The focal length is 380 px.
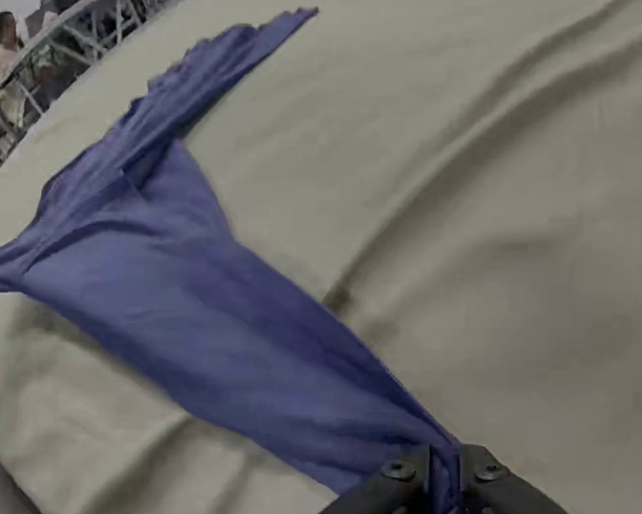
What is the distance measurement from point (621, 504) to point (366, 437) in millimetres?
105

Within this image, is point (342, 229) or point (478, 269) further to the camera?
point (342, 229)

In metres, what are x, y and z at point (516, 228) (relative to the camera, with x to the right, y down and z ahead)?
(0.100, -0.016, 0.176)

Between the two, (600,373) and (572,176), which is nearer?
(600,373)

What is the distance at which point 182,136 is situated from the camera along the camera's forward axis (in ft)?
1.238

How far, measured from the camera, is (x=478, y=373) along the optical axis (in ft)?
0.471

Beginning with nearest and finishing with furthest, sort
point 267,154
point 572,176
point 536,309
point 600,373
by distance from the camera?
1. point 600,373
2. point 536,309
3. point 572,176
4. point 267,154

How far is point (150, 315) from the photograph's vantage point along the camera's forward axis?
0.231 meters

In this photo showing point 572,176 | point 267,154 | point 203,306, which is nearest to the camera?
point 572,176

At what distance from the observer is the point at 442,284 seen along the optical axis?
17.3 centimetres

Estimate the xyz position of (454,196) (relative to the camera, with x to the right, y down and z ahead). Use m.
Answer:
(0.074, -0.035, 0.202)

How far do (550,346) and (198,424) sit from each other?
0.171 metres

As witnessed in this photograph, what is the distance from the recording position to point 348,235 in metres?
0.213

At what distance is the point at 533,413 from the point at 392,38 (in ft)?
1.248

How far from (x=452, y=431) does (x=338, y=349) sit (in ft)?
0.216

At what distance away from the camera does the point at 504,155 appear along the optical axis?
208 millimetres

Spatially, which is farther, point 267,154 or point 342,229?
point 267,154

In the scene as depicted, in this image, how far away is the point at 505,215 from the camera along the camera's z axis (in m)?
0.183

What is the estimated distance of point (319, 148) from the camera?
0.272 metres

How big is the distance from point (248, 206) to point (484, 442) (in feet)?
0.677

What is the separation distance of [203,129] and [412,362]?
31.4 centimetres

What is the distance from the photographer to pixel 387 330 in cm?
17.1

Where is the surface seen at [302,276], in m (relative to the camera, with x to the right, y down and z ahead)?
(-0.010, 0.011, 0.208)
